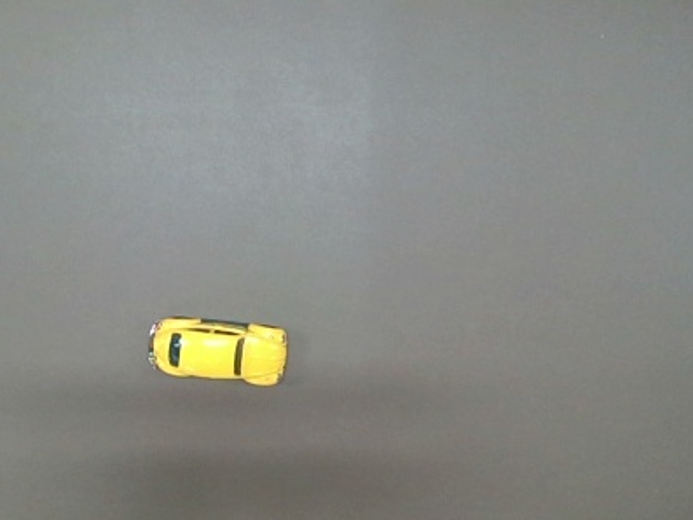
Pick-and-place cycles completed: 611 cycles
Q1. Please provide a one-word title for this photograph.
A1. Solitude

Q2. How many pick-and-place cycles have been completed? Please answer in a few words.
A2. 611 cycles

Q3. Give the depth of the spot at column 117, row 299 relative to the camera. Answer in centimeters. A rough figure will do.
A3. 53

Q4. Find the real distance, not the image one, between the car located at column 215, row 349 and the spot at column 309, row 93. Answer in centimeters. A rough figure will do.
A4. 22

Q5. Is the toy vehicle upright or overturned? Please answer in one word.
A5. Upright

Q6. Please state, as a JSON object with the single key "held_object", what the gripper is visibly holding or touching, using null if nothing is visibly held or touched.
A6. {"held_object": null}

